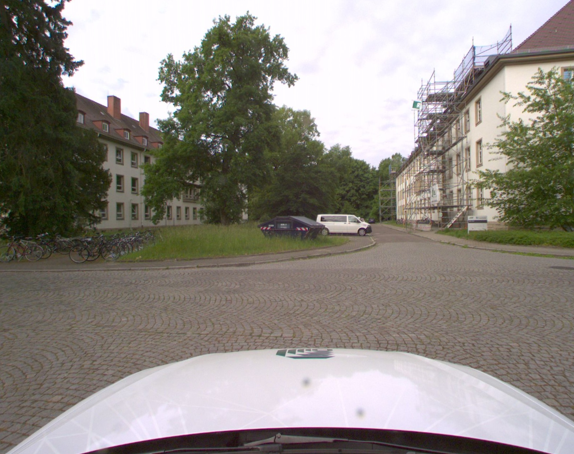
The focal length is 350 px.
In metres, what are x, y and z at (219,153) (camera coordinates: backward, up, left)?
(-38.99, 8.14, 7.57)

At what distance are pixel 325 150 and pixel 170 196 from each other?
30.6 m

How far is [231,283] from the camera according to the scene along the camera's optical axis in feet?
26.8

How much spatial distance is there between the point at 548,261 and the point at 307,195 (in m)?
37.8

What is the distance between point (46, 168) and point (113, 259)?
1027 cm

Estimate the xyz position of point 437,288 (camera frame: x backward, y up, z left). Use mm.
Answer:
(-7093, -1257, -3128)

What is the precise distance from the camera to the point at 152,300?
22.8ft

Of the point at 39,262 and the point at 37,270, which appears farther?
the point at 39,262

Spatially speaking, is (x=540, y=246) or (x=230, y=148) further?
(x=230, y=148)

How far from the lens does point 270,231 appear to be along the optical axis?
19784 millimetres

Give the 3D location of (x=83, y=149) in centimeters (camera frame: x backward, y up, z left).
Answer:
(-2540, 559, 1465)

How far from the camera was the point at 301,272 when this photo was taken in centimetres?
981

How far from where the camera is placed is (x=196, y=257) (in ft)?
48.0

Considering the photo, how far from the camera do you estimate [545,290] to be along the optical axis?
668cm

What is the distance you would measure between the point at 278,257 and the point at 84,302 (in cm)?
838

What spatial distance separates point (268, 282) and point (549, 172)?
54.8 ft

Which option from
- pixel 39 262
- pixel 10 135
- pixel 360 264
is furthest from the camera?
pixel 10 135

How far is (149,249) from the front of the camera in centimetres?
1507

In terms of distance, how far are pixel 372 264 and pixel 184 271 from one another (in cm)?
603

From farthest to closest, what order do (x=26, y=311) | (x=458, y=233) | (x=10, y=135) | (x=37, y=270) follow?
(x=458, y=233) > (x=10, y=135) > (x=37, y=270) > (x=26, y=311)

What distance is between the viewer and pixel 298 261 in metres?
12.9

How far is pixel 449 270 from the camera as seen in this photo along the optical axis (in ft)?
30.4

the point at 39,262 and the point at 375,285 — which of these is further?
the point at 39,262
